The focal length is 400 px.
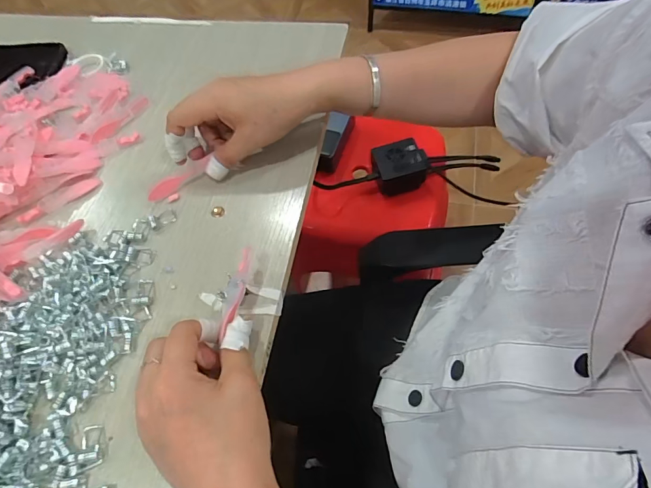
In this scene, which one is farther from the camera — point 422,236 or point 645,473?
point 422,236

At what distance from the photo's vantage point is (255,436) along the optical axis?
0.748 ft

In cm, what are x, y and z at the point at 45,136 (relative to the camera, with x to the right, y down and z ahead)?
(-27.8, -10.7, 39.4)

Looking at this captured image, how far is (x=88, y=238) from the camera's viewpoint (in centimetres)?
35.1

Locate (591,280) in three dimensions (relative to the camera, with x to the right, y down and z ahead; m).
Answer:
(0.154, 0.021, 0.230)

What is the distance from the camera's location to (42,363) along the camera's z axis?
0.969 feet

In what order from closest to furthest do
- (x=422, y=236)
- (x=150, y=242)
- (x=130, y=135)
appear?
(x=150, y=242) → (x=130, y=135) → (x=422, y=236)

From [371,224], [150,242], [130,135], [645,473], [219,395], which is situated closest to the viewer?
[645,473]

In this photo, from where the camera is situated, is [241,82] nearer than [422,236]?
Yes

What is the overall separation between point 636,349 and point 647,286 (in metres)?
0.049

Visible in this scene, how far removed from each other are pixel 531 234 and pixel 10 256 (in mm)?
415

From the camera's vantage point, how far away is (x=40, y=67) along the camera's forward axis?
464mm

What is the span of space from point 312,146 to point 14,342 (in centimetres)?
28.8

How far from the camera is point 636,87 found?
0.236 metres

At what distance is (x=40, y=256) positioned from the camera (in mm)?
342

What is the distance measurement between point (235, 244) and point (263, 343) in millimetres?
91

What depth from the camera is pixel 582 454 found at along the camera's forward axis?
0.180 meters

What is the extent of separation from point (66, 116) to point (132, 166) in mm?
113

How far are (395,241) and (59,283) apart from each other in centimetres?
32.8

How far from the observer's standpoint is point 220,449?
0.720ft

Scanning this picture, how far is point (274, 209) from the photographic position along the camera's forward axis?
13.92 inches

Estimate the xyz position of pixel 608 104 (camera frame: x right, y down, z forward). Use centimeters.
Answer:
(17.8, -8.7, 24.9)

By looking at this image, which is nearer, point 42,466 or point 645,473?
point 645,473
